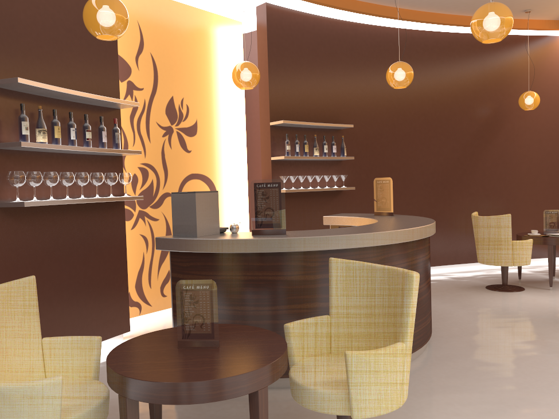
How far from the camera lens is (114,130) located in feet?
15.0

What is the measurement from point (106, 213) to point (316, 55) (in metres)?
3.81

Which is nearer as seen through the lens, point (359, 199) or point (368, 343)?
point (368, 343)

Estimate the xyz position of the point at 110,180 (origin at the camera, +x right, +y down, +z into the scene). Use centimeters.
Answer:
(-150, -26, 452)

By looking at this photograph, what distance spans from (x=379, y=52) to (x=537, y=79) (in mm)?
2901

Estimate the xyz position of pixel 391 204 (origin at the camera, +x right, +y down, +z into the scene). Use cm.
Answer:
(120, -6, 545)

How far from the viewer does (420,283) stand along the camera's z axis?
13.8 feet

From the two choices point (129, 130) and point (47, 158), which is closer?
point (47, 158)

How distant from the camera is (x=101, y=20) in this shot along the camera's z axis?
129 inches

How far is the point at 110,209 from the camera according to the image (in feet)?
15.5

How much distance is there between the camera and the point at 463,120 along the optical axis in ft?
26.8

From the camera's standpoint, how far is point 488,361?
4093 mm

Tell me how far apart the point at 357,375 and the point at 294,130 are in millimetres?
4777

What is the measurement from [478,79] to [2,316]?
7.73 metres

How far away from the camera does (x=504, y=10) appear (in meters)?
3.69

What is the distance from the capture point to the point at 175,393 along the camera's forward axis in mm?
2073

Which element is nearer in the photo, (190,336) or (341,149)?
(190,336)

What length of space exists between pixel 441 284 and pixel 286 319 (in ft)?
13.9

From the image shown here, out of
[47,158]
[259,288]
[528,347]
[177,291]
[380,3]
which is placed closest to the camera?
[177,291]

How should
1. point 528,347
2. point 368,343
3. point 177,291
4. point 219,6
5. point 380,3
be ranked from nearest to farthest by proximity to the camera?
1. point 177,291
2. point 368,343
3. point 528,347
4. point 219,6
5. point 380,3

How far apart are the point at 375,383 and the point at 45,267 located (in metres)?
2.88

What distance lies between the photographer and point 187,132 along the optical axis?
21.1ft

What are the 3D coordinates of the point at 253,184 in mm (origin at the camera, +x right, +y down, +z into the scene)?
(-197, -189, 3795)
